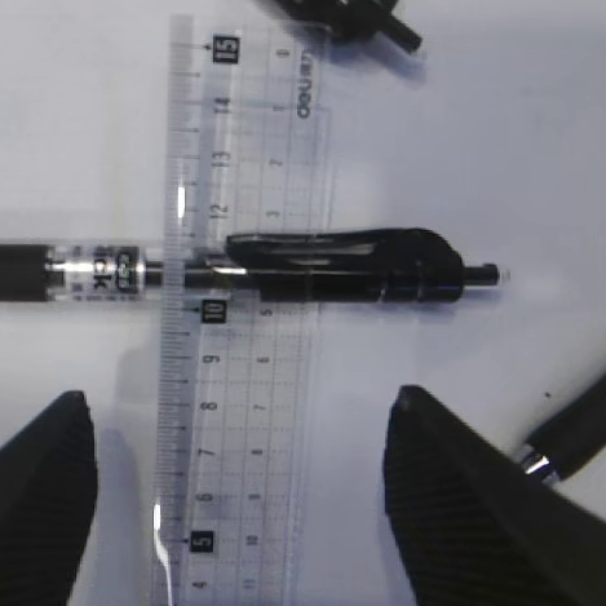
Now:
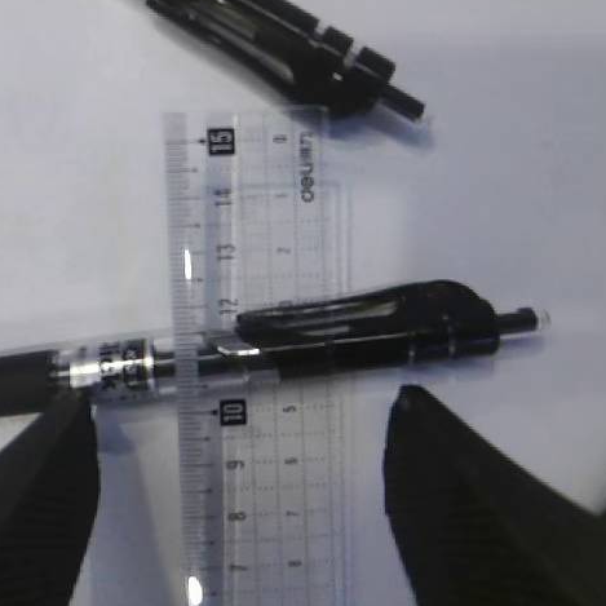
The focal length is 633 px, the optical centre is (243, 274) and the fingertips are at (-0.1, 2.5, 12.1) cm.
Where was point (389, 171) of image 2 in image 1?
[381, 100]
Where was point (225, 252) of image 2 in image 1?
[220, 159]
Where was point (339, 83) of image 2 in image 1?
[344, 7]
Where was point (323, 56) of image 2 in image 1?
out of view
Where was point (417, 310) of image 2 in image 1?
[394, 253]
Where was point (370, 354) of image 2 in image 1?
[344, 288]
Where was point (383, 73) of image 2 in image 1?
[386, 2]
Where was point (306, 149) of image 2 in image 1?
[307, 66]
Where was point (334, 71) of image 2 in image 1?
out of view
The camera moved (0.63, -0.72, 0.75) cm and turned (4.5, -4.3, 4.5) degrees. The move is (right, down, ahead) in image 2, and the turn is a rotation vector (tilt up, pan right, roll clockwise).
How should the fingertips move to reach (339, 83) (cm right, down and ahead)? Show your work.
Match in image 1: (344, 7)
Lens distortion: small, but the point shifts too little to triangulate reliably
Depth by eye ≈ 12.3 cm
Right of the camera = (x - centre x) × depth / focal length = (339 - 243) × 12.3 / 633 = 1.9 cm
Down from the camera = (y - centre y) × depth / focal length = (83 - 274) × 12.3 / 633 = -3.7 cm
From the fingertips = (right, down, depth) - fingertips = (1.9, -3.7, 12.3) - (-0.1, 2.5, 12.1) = (2.0, -6.2, 0.2) cm
Is that point where the fingertips would close? no
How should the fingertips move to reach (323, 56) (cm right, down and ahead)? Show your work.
Match in image 1: out of view, so can't triangulate
Depth by eye ≈ 12.2 cm
Right of the camera = (x - centre x) × depth / focal length = (323 - 243) × 12.2 / 633 = 1.5 cm
Down from the camera = (y - centre y) × depth / focal length = (56 - 274) × 12.2 / 633 = -4.2 cm
From the fingertips = (right, down, depth) - fingertips = (1.5, -4.2, 12.2) - (-0.1, 2.5, 12.1) = (1.6, -6.7, 0.1) cm
Is that point where the fingertips would close? no
